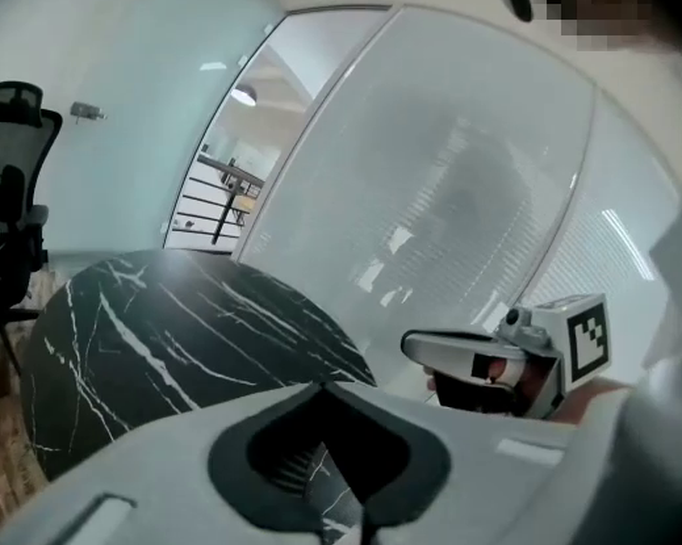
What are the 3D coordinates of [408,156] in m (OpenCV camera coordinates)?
(0.242, -0.415, 0.656)

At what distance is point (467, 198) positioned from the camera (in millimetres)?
594

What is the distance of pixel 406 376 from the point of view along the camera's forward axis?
638 mm

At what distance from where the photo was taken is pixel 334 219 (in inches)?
29.12

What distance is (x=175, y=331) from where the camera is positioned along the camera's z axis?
28.1 centimetres

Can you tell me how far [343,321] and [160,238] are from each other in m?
1.391

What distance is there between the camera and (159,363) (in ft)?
0.707

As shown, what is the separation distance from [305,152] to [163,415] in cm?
94.1

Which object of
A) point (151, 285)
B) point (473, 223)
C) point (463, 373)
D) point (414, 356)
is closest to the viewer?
point (463, 373)

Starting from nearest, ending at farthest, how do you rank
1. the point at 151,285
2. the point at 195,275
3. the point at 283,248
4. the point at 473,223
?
the point at 151,285, the point at 195,275, the point at 473,223, the point at 283,248

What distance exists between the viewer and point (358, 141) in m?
0.714

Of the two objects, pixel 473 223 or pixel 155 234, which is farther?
pixel 155 234

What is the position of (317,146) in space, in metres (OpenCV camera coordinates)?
(-0.091, -0.533, 0.768)

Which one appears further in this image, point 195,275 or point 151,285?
point 195,275

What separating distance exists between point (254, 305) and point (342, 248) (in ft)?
1.229

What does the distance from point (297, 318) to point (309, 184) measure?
54.0cm

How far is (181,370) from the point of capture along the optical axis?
232 mm

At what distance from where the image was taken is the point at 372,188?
2.284ft

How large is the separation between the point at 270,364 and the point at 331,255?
0.469 m

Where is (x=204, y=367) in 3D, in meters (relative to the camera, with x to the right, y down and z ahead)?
(-0.228, 0.156, 0.264)

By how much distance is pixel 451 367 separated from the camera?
0.147 m

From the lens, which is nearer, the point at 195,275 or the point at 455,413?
the point at 455,413

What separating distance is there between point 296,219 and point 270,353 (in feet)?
1.856
